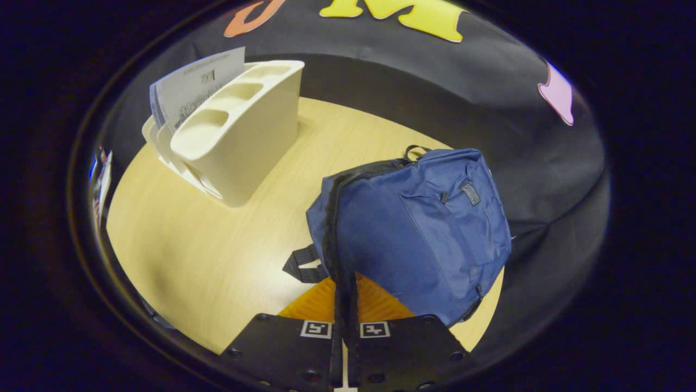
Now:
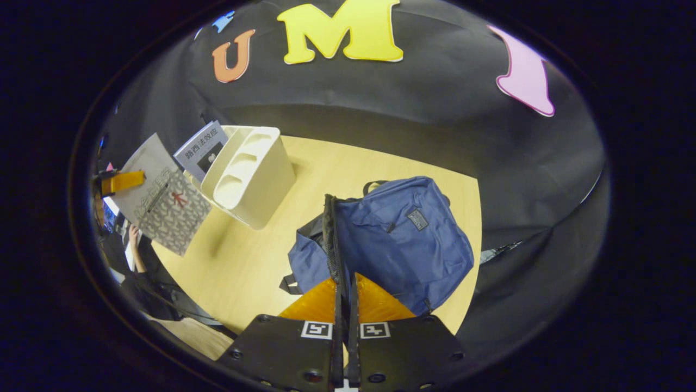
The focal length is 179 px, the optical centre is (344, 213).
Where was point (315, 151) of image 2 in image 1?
[322, 111]
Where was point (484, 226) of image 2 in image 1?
hidden
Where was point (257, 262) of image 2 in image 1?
[231, 257]
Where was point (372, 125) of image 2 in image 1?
[404, 92]
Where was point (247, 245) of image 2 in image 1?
[215, 228]
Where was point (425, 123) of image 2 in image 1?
[464, 103]
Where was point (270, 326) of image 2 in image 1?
on the gripper
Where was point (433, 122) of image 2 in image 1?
[473, 105]
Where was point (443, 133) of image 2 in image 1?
[479, 118]
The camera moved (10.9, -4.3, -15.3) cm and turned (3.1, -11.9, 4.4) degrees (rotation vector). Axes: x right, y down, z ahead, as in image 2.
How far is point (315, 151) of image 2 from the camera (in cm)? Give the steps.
Match in image 1: (322, 111)
Lens distortion: too large to triangulate
Estimated depth: about 58.8 cm
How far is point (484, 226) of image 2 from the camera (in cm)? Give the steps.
Match in image 1: hidden, so can't triangulate
Estimated depth: about 53.4 cm
